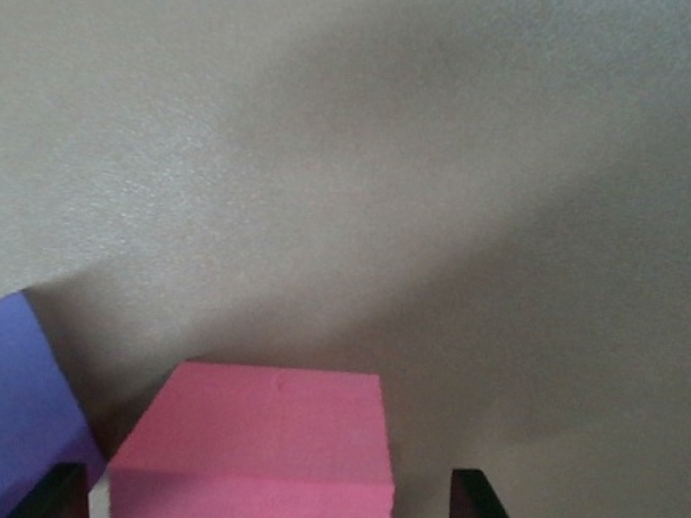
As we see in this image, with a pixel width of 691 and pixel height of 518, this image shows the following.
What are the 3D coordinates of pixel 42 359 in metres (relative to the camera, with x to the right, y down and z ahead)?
(-0.090, 0.030, 0.176)

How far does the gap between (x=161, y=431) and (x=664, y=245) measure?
0.465 ft

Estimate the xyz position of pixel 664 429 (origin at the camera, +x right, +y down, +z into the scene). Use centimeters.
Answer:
(9.3, 5.0, 18.4)

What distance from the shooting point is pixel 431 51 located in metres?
0.165

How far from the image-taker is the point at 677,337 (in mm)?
179

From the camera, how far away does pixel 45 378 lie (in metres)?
0.174

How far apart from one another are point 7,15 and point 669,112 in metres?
0.181

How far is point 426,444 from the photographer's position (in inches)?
7.32

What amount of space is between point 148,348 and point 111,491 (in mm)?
61

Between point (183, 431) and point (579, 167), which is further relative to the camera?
point (579, 167)

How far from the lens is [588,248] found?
17.4cm

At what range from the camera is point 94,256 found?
0.176 metres

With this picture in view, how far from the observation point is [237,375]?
0.174 m

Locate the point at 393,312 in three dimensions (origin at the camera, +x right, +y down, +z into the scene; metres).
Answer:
(0.013, 0.015, 0.179)

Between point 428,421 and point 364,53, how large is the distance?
4.21 inches

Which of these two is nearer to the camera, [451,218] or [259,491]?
[259,491]

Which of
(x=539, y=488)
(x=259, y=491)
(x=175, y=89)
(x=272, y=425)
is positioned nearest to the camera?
(x=259, y=491)

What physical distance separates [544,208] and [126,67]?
0.121 m

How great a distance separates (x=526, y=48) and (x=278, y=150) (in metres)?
0.071

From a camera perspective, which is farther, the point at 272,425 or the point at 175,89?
the point at 175,89

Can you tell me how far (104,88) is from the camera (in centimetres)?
16.7

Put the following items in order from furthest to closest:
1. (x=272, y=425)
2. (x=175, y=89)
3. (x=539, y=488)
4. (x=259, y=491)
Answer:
1. (x=539, y=488)
2. (x=175, y=89)
3. (x=272, y=425)
4. (x=259, y=491)

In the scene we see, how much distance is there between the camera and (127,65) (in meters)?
0.166
